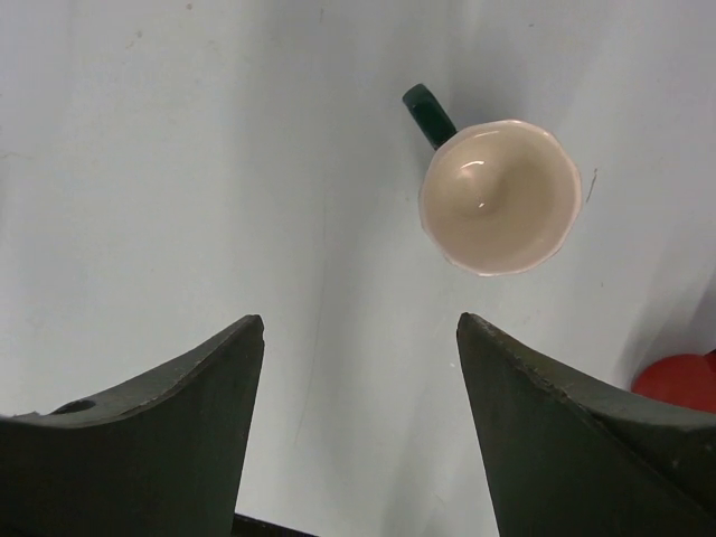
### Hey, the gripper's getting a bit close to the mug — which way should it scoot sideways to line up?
right

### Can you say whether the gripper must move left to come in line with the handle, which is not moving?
No

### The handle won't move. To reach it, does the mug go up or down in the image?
up

